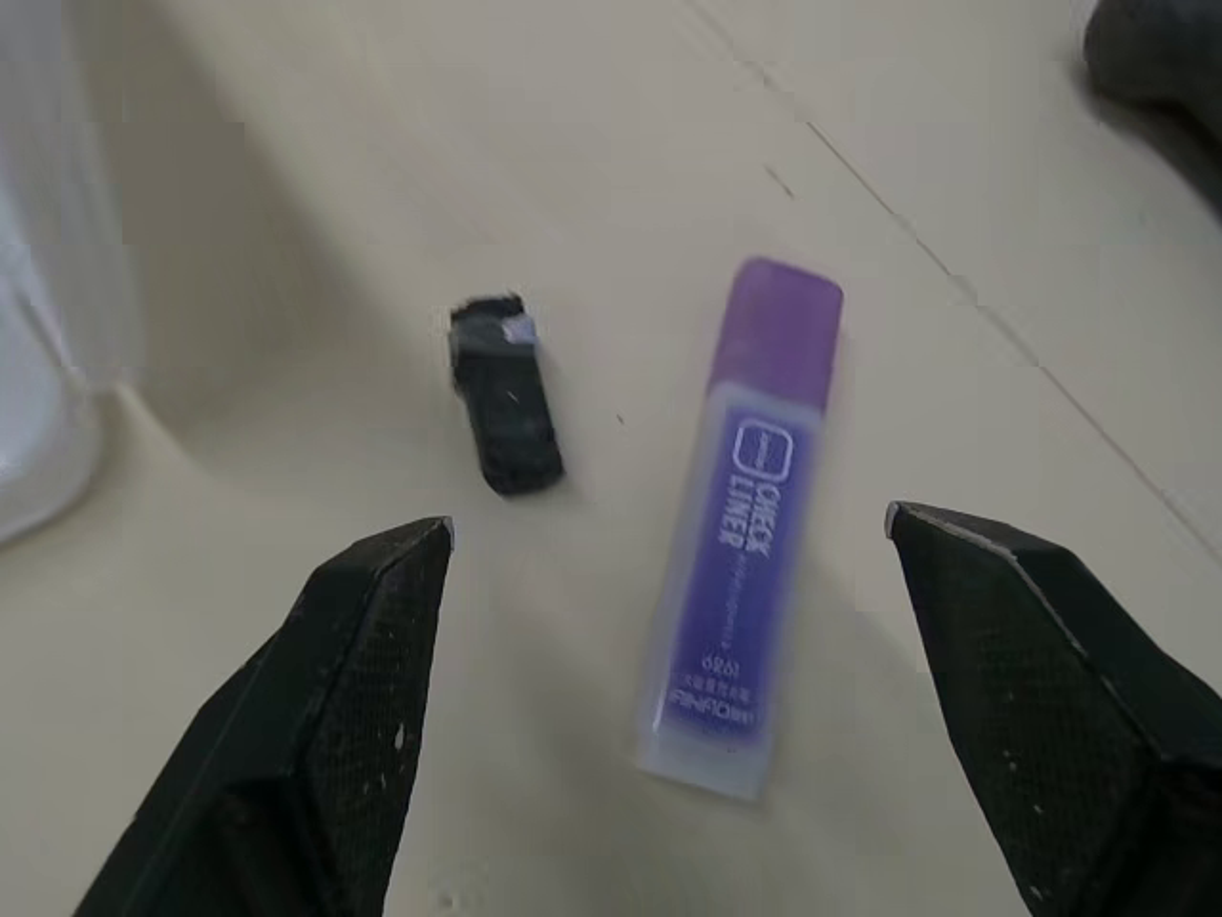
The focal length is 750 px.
The highlighter is how far from the camera (cm)?
15 cm

What is the length of the highlighter at its widest or tallest, whichever is longer (cm)?
12 cm

The highlighter less wide than 6 cm? Answer yes or no.
yes

